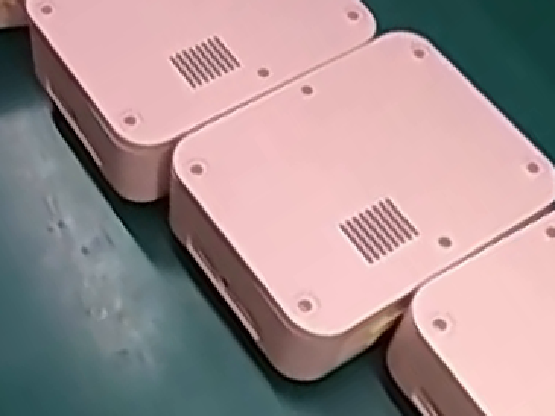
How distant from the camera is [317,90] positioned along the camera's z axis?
417 mm

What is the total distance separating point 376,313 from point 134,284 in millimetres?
110

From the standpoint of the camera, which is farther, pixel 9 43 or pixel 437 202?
pixel 9 43

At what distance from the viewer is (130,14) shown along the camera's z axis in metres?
0.431

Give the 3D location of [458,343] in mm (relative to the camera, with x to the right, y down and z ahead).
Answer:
(61, 46, 360)

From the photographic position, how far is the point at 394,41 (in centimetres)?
43.7

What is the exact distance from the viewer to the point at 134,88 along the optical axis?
1.323 ft

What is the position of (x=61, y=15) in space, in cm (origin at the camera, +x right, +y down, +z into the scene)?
(-9.2, -8.2, 42.6)

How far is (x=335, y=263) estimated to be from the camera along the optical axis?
1.235 ft

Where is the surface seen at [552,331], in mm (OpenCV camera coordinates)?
(93, 42, 367)

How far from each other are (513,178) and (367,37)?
87mm

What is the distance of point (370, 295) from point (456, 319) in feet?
0.100

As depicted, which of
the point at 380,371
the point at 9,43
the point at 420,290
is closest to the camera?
the point at 420,290

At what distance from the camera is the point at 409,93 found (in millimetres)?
424

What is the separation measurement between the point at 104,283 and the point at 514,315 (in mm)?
166

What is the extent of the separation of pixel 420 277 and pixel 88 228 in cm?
14.9

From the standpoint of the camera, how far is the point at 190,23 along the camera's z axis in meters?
0.427

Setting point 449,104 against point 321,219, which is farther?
point 449,104

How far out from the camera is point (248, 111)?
1.339 feet

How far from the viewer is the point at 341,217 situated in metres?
0.385

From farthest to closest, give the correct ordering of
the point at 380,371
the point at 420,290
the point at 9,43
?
the point at 9,43 > the point at 380,371 > the point at 420,290
